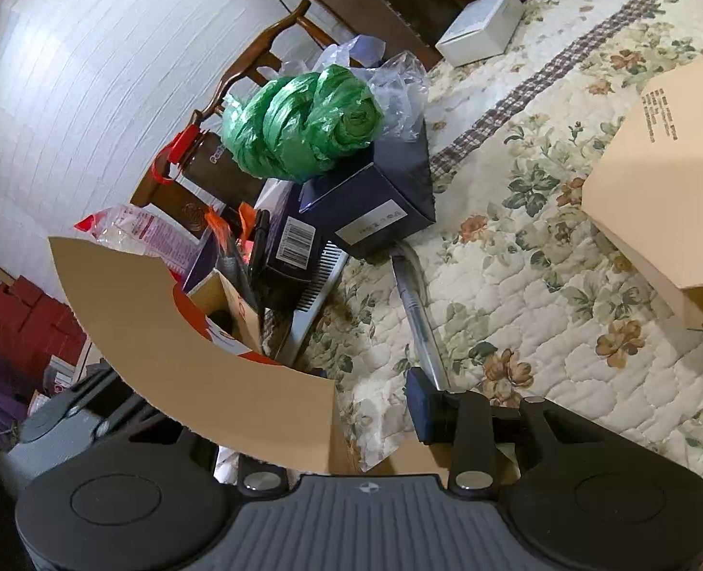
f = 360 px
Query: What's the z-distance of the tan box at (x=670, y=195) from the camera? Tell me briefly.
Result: Roughly 3.1 inches.
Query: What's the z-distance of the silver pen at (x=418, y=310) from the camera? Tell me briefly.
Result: Roughly 7.1 inches.
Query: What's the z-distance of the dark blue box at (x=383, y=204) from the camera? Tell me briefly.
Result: Roughly 7.7 inches.
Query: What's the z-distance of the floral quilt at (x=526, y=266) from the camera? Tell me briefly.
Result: Roughly 5.9 inches.
